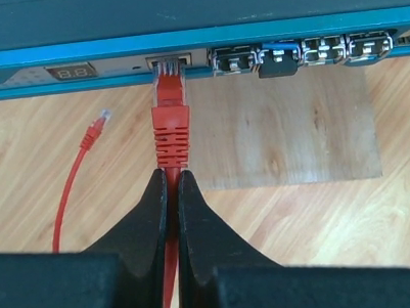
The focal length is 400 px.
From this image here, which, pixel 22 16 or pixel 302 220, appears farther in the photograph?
pixel 302 220

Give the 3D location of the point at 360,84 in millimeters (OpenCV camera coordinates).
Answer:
(164, -74, 429)

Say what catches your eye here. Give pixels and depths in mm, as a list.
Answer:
- dark blue-topped insert (279, 61): 129 mm
- red-booted plug (170, 122): 139 mm

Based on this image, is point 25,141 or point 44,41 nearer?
point 44,41

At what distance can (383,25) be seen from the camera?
0.12 metres

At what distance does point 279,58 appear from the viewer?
0.13m

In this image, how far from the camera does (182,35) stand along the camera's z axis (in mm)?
119

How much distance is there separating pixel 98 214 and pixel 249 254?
356 millimetres

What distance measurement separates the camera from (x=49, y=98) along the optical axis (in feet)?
1.40

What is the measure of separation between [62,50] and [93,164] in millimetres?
313

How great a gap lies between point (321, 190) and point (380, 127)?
0.09m

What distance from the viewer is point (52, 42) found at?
0.385 ft

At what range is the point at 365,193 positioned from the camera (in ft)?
1.39

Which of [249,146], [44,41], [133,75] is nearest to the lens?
[44,41]

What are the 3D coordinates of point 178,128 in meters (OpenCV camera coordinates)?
(-0.009, -0.009, 0.139)

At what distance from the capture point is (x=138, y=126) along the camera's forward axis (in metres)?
0.43

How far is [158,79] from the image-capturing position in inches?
5.62

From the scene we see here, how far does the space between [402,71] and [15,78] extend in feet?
1.38
